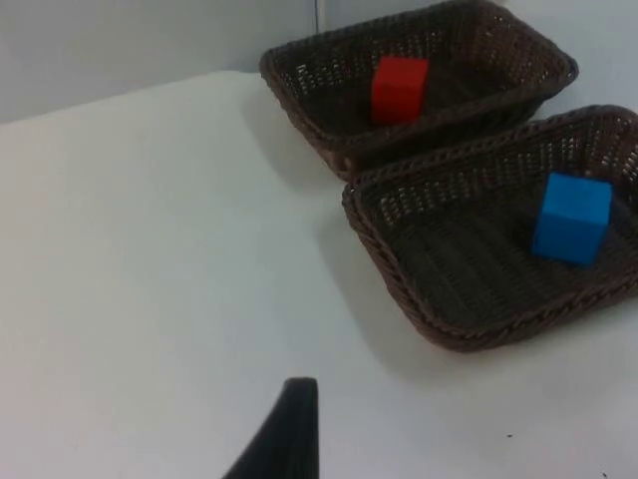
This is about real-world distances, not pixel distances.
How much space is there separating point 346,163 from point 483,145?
0.12 metres

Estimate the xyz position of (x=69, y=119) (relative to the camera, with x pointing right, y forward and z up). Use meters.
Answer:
(-0.290, 0.706, 0.151)

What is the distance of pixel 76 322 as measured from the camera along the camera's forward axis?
1.669 ft

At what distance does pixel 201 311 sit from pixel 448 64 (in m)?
0.42

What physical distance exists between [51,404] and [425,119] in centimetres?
39.4

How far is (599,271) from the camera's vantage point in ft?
1.67

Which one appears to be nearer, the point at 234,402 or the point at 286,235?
the point at 234,402

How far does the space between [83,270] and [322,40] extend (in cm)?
34.5

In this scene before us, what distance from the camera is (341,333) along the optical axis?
1.610 ft

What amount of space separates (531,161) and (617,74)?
9.90 inches

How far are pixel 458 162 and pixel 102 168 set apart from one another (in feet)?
1.20

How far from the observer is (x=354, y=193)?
1.672 ft

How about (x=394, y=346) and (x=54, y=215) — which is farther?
(x=54, y=215)

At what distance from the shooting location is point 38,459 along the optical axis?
0.43 m

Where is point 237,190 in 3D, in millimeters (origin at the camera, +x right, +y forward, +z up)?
(-86, 613, 61)

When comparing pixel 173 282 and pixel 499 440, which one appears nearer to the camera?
pixel 499 440

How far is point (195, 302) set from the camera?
1.699 feet

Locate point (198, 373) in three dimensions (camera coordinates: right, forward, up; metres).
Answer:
(-0.095, 0.471, -0.094)

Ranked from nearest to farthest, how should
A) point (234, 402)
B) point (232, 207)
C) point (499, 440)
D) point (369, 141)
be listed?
1. point (499, 440)
2. point (234, 402)
3. point (369, 141)
4. point (232, 207)

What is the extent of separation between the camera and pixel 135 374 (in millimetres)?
473

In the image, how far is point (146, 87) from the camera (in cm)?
73.6

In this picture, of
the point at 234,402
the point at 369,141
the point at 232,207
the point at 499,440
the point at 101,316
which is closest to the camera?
the point at 499,440

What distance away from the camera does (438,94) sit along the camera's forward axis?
0.68 m
